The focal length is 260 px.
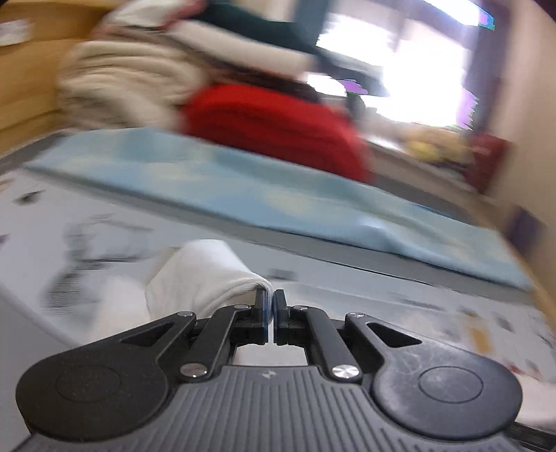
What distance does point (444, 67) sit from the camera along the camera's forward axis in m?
1.45

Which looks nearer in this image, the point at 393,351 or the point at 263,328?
the point at 393,351

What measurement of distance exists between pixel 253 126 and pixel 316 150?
18.0 centimetres

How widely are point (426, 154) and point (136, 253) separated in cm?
131.5

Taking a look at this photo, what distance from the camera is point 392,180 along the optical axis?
1.11 metres

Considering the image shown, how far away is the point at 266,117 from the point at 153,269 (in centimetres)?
47.5

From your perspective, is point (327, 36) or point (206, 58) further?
point (327, 36)

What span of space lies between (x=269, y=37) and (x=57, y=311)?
3.083 feet

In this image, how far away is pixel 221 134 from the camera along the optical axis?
2.209 feet

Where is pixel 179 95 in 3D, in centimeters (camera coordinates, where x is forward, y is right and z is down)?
(66.8, -27.7, -41.1)

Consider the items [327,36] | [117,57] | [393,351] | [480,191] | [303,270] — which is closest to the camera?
[393,351]

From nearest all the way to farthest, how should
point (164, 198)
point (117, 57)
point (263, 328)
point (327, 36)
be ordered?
point (263, 328) < point (164, 198) < point (117, 57) < point (327, 36)

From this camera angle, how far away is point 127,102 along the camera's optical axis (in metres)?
0.62

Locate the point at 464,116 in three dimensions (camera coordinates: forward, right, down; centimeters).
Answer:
(138.4, 143.6, -86.4)

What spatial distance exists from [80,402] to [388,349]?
0.279ft

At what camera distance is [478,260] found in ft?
2.07

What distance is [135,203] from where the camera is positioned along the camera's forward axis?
0.50 metres

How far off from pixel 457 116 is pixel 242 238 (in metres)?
1.95

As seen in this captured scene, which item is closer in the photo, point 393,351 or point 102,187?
point 393,351

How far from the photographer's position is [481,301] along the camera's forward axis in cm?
48.2

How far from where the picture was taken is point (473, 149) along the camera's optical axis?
1137mm

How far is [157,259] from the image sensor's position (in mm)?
391

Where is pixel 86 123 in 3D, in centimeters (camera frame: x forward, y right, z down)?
(67.7, -64.6, -38.2)
